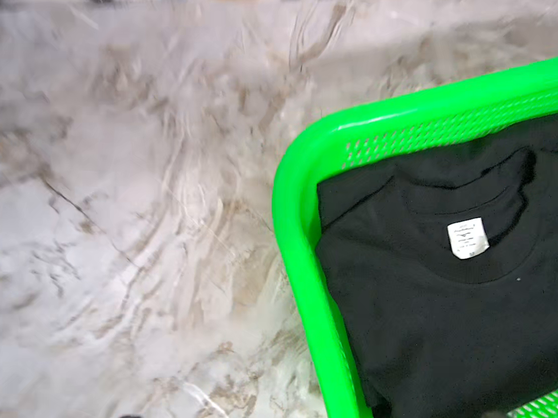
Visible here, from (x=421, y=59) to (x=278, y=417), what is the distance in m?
0.352

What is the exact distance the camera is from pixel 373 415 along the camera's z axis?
239 mm

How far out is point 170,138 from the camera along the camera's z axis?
326 millimetres

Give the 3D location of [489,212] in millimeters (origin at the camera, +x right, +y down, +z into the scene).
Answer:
(187, 4, 276)

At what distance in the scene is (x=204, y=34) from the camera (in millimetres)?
354

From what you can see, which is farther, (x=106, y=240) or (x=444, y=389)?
(x=106, y=240)

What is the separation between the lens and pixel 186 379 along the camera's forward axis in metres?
0.275

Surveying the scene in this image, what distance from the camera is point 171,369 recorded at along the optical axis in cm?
27.8

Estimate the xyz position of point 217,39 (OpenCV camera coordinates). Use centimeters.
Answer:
(-5.7, -15.4, 35.2)

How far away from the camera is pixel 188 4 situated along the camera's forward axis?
36.4 cm

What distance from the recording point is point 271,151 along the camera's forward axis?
1.058 ft

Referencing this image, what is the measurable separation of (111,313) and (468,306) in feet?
0.971

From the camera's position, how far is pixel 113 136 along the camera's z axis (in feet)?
1.072

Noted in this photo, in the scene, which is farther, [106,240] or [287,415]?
[106,240]

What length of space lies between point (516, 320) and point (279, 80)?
0.972 ft

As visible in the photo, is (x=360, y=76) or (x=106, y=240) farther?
(x=360, y=76)

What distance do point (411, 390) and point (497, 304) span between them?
4.01 inches

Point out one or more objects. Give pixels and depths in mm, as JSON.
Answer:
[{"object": "black folded t-shirt", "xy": [465, 304], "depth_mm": 256}]
